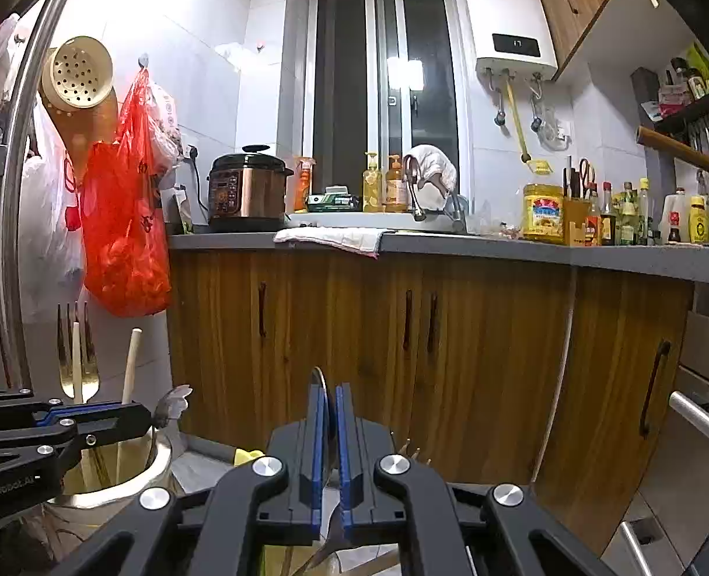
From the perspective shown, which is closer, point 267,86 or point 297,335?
point 297,335

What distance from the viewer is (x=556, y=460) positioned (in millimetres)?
753

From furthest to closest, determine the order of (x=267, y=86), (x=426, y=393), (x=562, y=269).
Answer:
(x=267, y=86) → (x=426, y=393) → (x=562, y=269)

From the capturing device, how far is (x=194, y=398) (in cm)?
108.7

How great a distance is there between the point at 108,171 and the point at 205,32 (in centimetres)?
88.8

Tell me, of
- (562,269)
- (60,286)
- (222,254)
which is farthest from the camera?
(222,254)

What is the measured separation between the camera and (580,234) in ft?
3.600

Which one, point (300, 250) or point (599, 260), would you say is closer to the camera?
point (599, 260)

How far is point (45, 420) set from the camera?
113 millimetres

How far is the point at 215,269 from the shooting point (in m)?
1.009

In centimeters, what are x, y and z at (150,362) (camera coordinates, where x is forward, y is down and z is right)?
(99.7, 23.3, -64.7)

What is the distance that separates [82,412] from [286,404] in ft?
3.064

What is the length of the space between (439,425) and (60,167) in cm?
111.1

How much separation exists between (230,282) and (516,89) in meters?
1.359

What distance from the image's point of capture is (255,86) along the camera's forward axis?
1374 mm

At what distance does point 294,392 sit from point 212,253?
1.569 feet

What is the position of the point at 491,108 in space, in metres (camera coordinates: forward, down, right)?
(1.304, -0.756, 0.586)

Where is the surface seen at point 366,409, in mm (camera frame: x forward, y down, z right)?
(962, 338, 37)

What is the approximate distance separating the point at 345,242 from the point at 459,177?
87.2cm

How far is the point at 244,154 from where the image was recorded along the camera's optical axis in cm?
109.4

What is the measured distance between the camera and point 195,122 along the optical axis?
3.737ft

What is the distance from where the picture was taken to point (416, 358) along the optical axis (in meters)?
0.916

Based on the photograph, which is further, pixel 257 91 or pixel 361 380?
pixel 257 91
